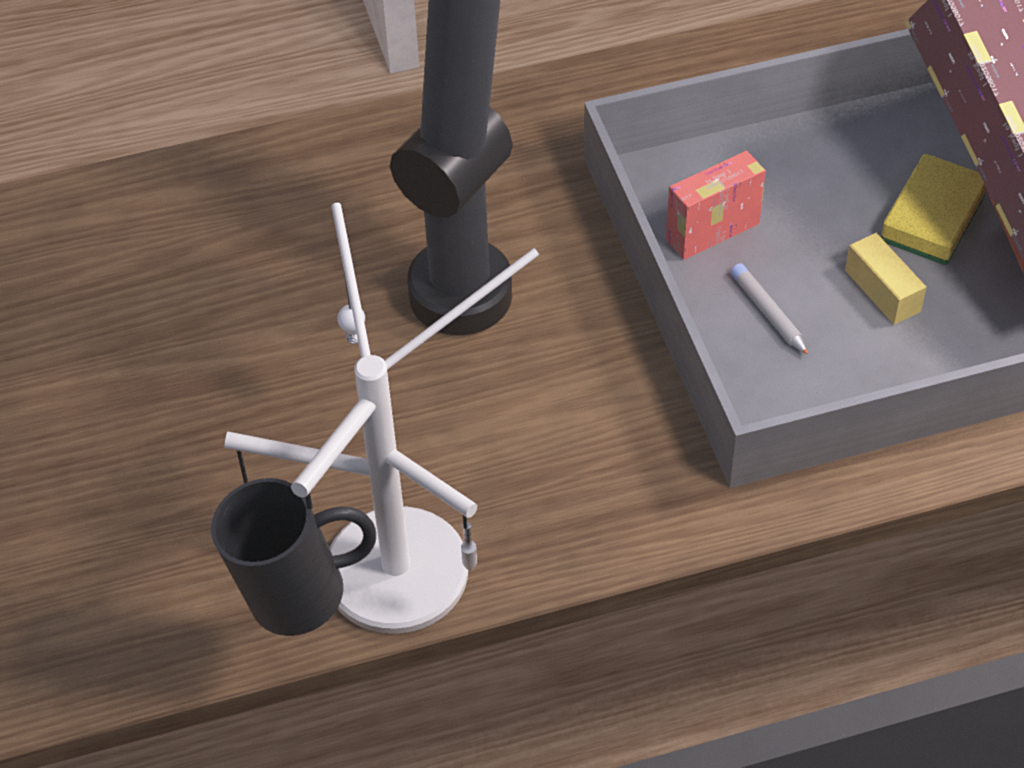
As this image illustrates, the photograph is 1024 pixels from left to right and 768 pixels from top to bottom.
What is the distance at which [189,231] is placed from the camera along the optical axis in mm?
1825

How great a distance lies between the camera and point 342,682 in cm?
155.9

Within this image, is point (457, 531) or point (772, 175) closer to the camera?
point (457, 531)

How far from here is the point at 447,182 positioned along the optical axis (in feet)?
5.19

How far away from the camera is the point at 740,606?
94.16 inches

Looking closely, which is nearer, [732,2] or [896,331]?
[896,331]

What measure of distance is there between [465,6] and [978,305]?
1.914 ft

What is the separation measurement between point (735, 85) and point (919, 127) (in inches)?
7.46

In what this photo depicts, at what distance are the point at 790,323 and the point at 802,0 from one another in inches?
57.34

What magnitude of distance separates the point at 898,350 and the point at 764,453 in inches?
7.51

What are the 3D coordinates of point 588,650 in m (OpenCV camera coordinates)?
(0.092, 0.322, 2.359)

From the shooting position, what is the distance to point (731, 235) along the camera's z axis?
5.901ft

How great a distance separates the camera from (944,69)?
65.79 inches

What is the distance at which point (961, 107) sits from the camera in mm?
1665

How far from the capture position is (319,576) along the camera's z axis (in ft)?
4.52

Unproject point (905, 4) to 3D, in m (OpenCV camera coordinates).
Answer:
(0.401, -0.387, 1.993)

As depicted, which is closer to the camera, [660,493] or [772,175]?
[660,493]
